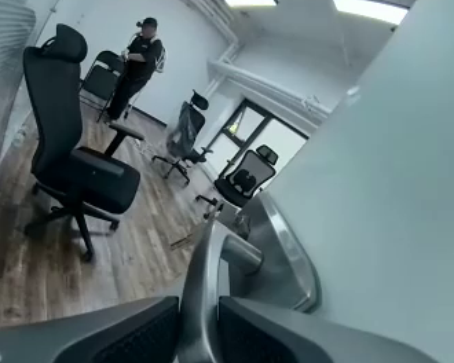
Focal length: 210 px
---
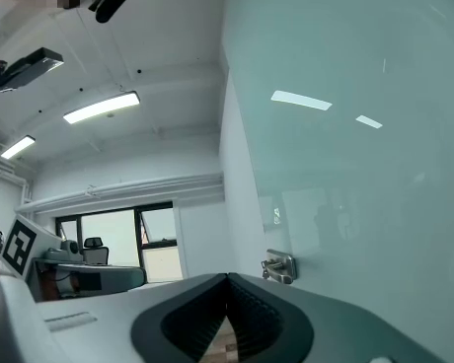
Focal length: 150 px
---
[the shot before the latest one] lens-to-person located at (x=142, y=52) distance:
7.0 ft
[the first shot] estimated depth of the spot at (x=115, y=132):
8.2 ft
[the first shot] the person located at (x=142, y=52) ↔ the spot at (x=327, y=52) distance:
8.7 ft
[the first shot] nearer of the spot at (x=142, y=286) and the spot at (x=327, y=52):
The spot at (x=142, y=286)
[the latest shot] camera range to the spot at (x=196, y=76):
6.0 ft
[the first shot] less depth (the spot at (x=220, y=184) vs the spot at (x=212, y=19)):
The spot at (x=220, y=184)
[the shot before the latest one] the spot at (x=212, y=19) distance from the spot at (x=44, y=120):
12.1 ft
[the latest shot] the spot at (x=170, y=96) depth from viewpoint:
7.0 ft
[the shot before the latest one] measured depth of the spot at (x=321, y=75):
9.3 ft
